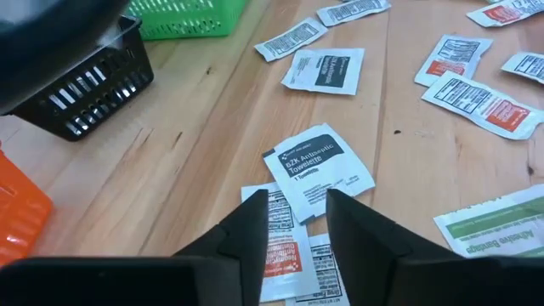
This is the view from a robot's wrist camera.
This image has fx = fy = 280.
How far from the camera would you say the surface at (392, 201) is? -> 5.8in
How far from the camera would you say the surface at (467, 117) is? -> 6.6in
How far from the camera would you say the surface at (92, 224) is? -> 6.9in
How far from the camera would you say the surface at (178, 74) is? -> 10.0in
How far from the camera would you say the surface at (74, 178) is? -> 7.9in
